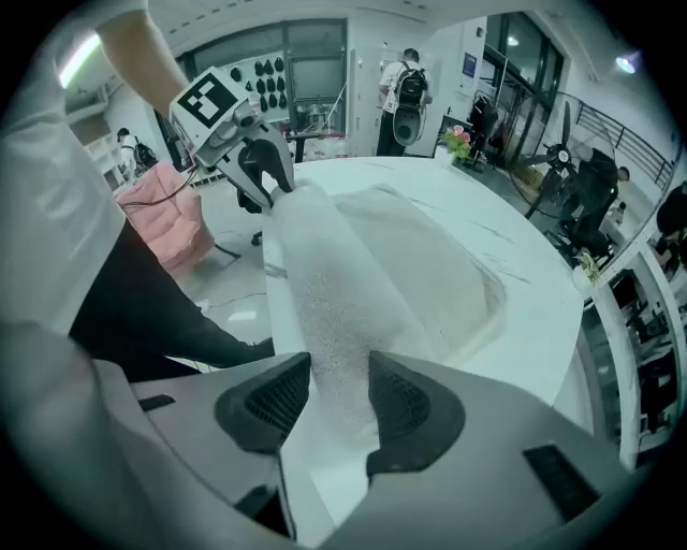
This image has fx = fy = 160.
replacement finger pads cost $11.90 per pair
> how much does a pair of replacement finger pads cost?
a pair costs $11.90.
> Determine whether the point at [349, 130] is located at a distance greater than 390 cm from the camera. Answer yes or no.
no
> depth of the raised towel at [397, 258]
(in cm) Just the number.
20.2
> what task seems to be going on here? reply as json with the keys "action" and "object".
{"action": "folding", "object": "towel"}
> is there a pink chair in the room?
yes, there's a pink chair on the left.
> Estimate the camera's range to the point at [312, 399]. (in cm) Just the number.
11.0
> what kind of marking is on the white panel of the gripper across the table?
a black and white square marker
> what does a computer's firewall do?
filters network traffic
